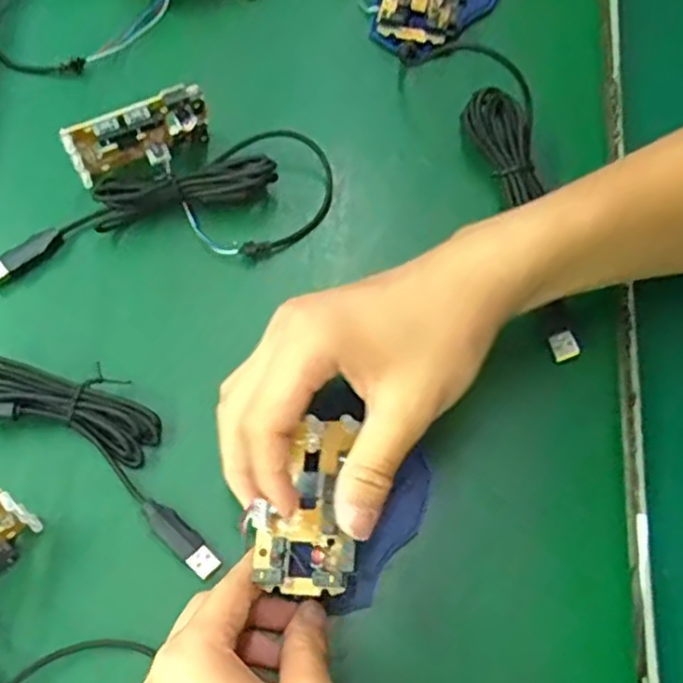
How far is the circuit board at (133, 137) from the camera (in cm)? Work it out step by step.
Edge pixels: (71, 164), (207, 111)
Real size ≈ 8.0 cm
Size in the image = sqrt((207 - 71)^2 + (164 - 111)^2) = 146 px
Focal length ≈ 710 px
Depth = focal length * real size / size in the image = 710 * 8.0 / 146 = 38.9 cm
